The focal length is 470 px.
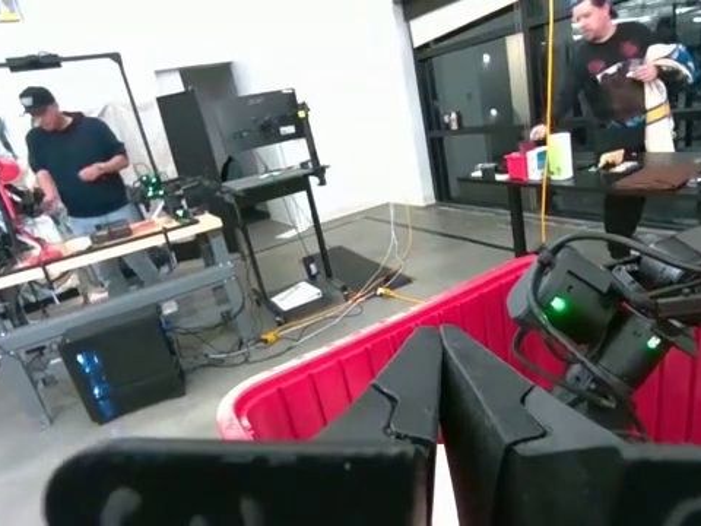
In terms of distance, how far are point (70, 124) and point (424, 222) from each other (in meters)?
2.931

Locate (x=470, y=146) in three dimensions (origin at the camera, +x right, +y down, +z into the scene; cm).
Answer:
(120.8, -115.8, 463.3)

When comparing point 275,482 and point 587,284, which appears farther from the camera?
point 587,284

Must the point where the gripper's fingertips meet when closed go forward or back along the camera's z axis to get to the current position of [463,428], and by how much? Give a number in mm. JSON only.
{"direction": "back", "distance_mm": 30}

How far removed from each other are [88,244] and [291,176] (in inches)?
46.20

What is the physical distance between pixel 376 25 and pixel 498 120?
1.553m

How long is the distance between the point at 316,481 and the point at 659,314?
39.9 centimetres

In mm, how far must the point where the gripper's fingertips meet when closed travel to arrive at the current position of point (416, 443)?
53

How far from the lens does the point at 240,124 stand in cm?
281.7

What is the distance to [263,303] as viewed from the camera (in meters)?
3.391

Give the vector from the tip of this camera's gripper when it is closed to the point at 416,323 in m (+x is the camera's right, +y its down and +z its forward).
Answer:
(0.054, 0.047, 0.412)

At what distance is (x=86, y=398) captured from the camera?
2478 millimetres

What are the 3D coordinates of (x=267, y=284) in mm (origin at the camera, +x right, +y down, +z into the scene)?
(-601, 158, 3573)

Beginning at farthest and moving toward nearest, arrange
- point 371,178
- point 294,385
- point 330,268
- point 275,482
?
point 371,178
point 330,268
point 294,385
point 275,482

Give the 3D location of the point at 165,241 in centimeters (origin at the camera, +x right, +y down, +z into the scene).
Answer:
(-97.8, -11.2, 261.8)

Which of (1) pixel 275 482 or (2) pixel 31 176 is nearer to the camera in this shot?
(1) pixel 275 482

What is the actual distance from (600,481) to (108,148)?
3.381 m

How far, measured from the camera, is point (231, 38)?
4.147m

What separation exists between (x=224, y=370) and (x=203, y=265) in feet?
2.038

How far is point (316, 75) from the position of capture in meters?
4.450

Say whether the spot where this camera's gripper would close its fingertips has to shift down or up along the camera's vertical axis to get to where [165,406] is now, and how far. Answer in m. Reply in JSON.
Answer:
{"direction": "down", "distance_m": 0.724}

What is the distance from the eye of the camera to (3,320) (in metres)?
2.550

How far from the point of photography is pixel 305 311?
3.158 metres

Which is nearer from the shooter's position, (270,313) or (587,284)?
(587,284)

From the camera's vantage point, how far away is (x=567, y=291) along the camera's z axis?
37.0cm

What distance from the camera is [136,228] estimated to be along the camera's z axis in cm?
289.6

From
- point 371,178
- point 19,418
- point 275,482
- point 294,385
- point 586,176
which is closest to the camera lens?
point 275,482
